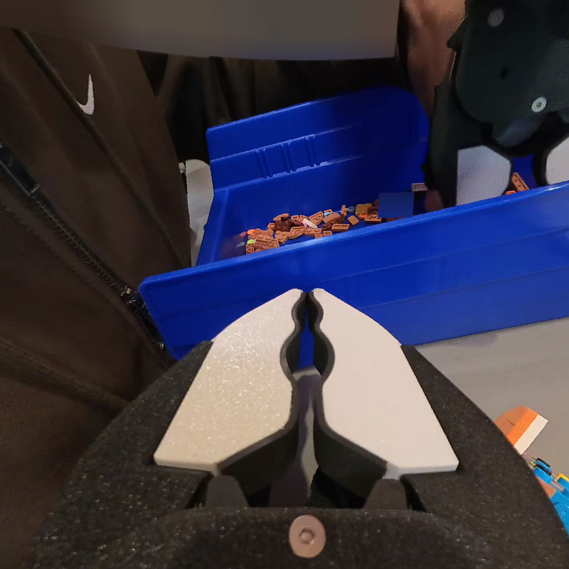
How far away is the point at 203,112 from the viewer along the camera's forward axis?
35.3 centimetres

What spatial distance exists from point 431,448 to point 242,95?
1.180 feet

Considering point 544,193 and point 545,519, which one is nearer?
point 545,519

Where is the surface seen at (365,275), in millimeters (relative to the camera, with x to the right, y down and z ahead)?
(37, -4, 143)

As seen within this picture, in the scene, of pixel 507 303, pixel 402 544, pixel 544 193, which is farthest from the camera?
pixel 507 303

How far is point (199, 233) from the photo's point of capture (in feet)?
1.280

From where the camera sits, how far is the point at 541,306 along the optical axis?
169 millimetres

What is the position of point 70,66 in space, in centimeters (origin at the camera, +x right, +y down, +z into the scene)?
(-12.0, -12.2, 20.3)

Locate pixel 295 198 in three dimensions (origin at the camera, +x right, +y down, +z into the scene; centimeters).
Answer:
(1.2, -8.5, 33.1)

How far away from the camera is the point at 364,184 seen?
1.066ft

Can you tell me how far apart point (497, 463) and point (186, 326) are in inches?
5.52

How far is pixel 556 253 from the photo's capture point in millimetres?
141

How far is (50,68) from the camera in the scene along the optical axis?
0.188 metres

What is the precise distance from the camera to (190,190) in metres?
0.484

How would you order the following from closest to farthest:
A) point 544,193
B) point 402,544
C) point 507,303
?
1. point 402,544
2. point 544,193
3. point 507,303

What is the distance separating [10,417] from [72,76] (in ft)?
0.610

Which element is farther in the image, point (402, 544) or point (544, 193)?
point (544, 193)

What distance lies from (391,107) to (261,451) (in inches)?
12.13

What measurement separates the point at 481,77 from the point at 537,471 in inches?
6.59

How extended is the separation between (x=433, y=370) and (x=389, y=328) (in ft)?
0.302

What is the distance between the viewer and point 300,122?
0.965 ft

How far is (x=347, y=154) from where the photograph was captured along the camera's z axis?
0.309m

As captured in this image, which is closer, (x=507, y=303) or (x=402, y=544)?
(x=402, y=544)
